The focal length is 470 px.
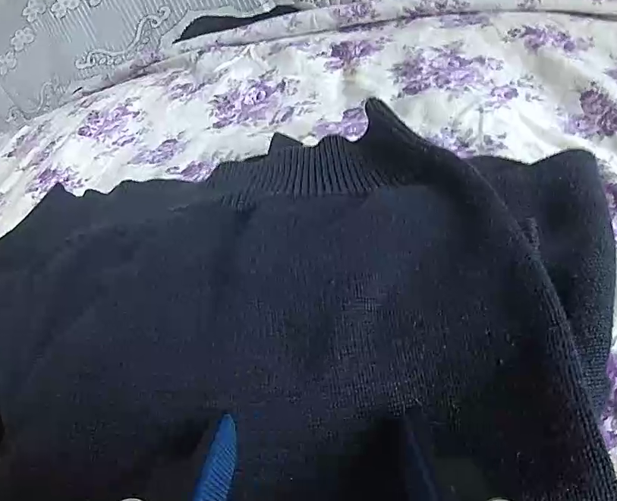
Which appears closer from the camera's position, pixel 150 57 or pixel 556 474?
pixel 556 474

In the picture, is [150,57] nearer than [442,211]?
No

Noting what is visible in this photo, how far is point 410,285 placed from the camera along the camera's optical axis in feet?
0.474

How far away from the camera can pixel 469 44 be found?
1.033 ft

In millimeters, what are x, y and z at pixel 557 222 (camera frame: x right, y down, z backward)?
(94, -13, -160)

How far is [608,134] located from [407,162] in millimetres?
126

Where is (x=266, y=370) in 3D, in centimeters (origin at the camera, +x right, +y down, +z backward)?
(-1.3, 3.6, -13.7)

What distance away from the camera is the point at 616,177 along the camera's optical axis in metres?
0.189

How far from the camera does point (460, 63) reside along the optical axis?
0.304 meters

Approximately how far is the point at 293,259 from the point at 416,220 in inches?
1.84

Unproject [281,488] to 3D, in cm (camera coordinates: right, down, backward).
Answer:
(-0.7, 6.1, -11.0)

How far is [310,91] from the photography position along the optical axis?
35.2 centimetres

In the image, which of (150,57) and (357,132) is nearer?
(357,132)

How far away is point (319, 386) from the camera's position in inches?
5.03

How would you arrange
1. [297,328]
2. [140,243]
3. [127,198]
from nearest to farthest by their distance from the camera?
[297,328]
[140,243]
[127,198]

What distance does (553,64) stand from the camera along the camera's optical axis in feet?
0.895

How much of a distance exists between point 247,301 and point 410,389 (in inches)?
2.62

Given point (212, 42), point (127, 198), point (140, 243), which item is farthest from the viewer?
point (212, 42)

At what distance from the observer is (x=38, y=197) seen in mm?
351

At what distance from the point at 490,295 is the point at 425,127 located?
162mm

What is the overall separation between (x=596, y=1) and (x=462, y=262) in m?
0.325

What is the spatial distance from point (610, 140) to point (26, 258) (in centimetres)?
34.0

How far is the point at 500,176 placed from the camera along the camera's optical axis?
188mm
